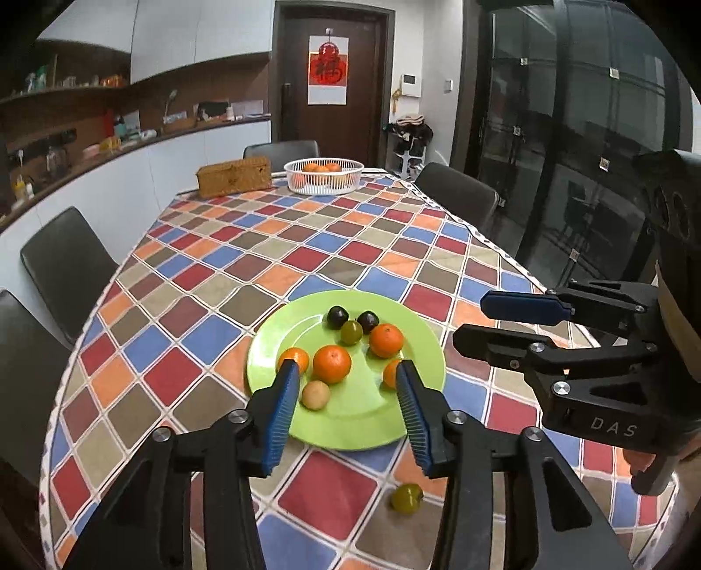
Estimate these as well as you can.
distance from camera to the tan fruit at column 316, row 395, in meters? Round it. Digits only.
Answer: 0.24
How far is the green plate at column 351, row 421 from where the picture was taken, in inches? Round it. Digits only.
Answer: 9
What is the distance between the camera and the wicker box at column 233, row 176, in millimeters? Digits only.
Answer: 759
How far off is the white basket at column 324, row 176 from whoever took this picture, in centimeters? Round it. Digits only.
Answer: 75
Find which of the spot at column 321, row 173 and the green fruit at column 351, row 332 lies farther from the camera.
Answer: spot at column 321, row 173
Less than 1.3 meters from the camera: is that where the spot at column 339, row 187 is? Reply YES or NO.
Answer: YES.
